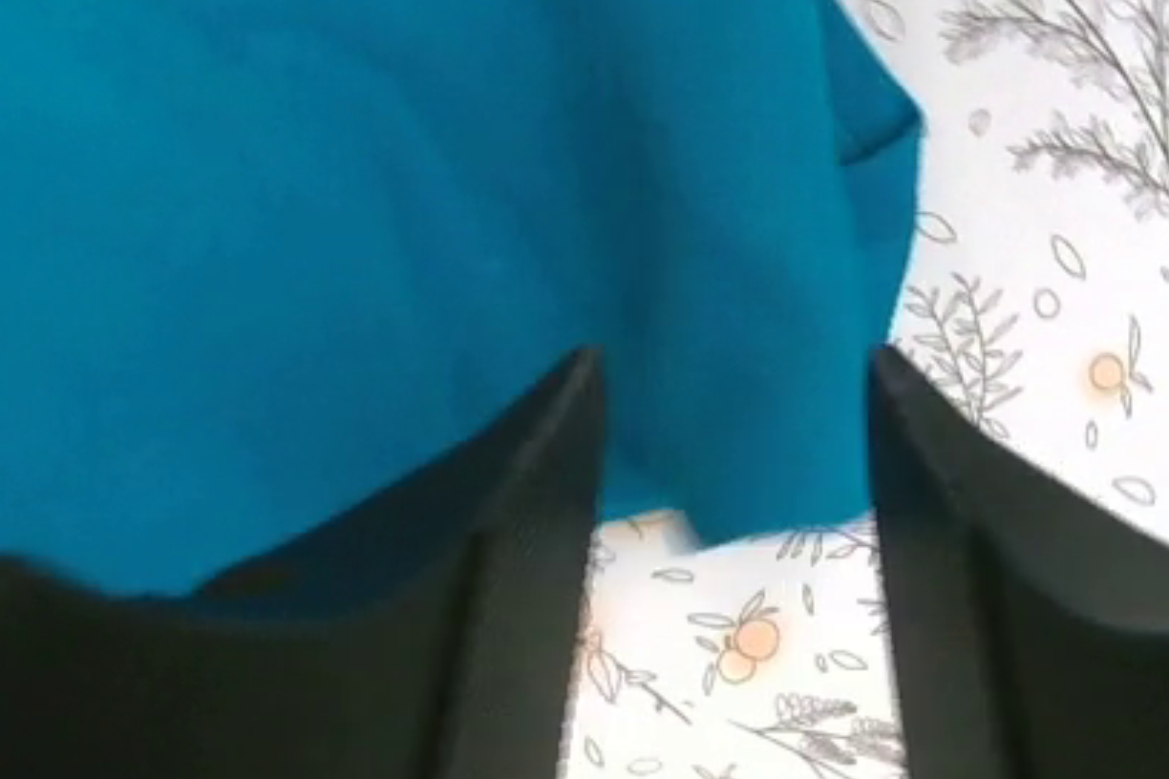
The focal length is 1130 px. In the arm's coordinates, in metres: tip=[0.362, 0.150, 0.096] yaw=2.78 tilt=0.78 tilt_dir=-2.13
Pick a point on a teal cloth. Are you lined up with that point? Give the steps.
Teal cloth: pixel (336, 38)
Spot straight below the gripper: (679, 294)
Offset right in the picture ~ -0.060 m
Offset up in the picture ~ 0.046 m
Picture right, in the arm's axes = (cos(yaw), sin(yaw)) = (cos(2.78), sin(2.78)) = (-0.935, 0.354)
Picture up, in the arm's axes = (-sin(yaw), cos(yaw)) = (-0.354, -0.935)
Move = offset right * picture right + offset up * picture up = -0.060 * (-0.935, 0.354) + 0.046 * (-0.354, -0.935) = (0.040, -0.064) m
Target = tip + move = (0.362, 0.150) + (0.040, -0.064) = (0.402, 0.086) m
Distance to move = sqrt(0.040**2 + (-0.064)**2) = 0.075 m
Lined up (within 0.02 m)? 0.075 >= 0.02, so no
